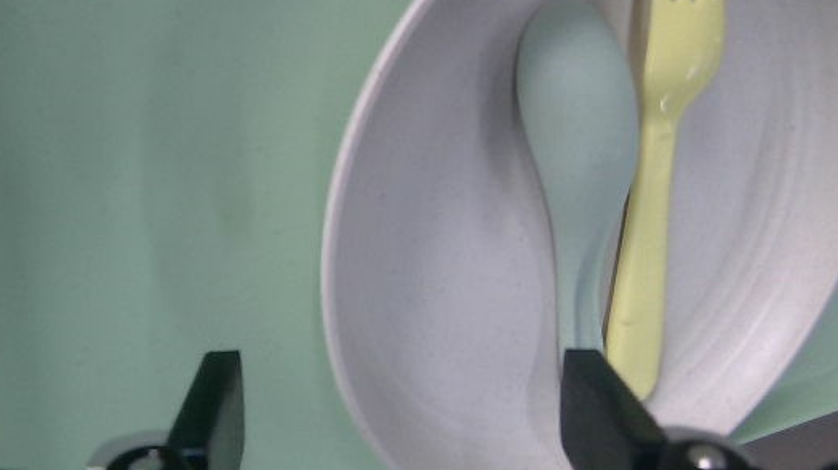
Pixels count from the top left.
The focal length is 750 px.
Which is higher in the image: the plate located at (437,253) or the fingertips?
The plate located at (437,253)

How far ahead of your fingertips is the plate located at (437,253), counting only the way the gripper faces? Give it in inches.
2.6 inches

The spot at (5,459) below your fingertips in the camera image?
Yes

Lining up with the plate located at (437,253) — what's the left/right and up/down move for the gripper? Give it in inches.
Right: 0.5 inches; up: 0.5 inches

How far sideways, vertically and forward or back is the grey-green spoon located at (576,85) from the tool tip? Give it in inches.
Right: 2.0 inches; up: 2.4 inches; forward: 2.6 inches

